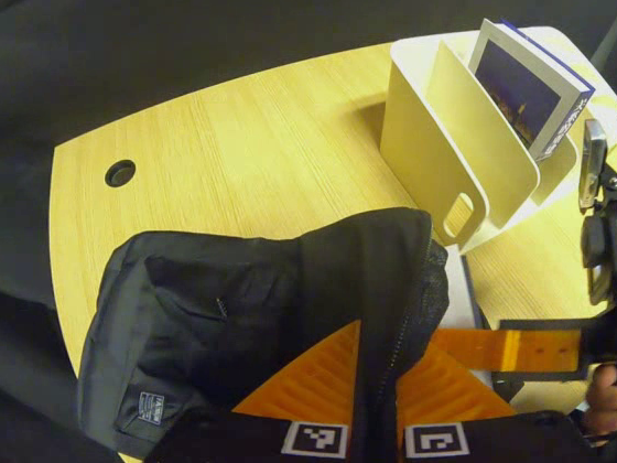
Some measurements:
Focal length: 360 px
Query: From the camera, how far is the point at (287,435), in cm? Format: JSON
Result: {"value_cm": 6.9}
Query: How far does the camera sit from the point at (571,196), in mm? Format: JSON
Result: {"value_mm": 466}
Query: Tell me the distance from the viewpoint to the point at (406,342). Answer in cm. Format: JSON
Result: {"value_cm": 11.3}
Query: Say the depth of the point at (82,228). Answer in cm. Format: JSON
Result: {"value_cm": 49.7}
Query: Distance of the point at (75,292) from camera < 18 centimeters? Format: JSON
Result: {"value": false}
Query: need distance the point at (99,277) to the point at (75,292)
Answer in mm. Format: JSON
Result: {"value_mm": 56}
